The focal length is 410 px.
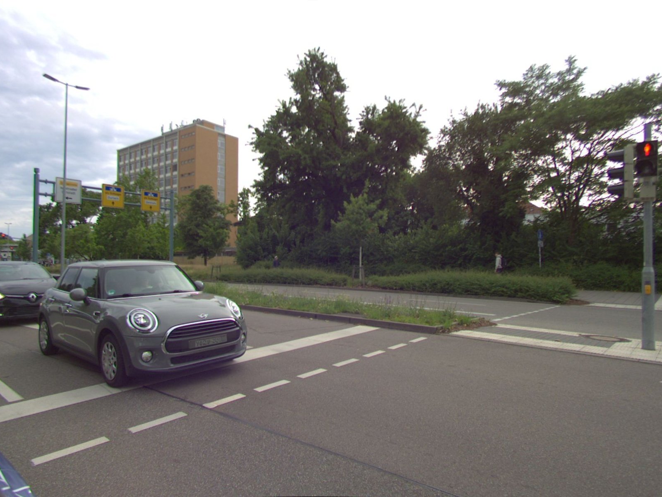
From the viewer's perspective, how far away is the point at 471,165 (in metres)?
26.3

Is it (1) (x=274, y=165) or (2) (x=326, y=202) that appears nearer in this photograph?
(1) (x=274, y=165)

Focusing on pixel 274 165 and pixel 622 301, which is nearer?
pixel 622 301

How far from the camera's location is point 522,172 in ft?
81.6

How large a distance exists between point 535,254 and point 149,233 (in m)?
53.7

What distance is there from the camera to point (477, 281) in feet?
59.5

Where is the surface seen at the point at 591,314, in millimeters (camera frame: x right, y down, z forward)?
(7252, 1801, 11796)

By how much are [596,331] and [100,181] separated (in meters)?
33.6

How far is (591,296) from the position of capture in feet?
58.0

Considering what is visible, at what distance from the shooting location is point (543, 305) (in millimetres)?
14730

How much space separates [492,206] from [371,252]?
861 cm

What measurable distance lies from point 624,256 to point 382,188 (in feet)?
65.1

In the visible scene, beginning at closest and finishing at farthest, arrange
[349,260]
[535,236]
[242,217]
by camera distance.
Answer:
[535,236] → [349,260] → [242,217]

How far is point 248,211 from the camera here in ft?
190

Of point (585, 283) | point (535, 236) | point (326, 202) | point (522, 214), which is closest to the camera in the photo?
point (585, 283)

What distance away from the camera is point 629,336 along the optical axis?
7.65 meters

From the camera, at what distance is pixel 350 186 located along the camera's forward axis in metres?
34.0

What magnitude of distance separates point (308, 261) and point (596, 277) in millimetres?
19792

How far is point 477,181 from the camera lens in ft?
87.2

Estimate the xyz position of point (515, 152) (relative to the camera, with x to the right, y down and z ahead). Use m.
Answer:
(11.07, -5.58, 25.22)

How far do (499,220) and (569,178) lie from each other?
14.7 feet

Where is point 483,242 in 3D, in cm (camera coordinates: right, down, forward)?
(953, -40, 2620)

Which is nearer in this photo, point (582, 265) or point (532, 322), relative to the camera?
point (532, 322)
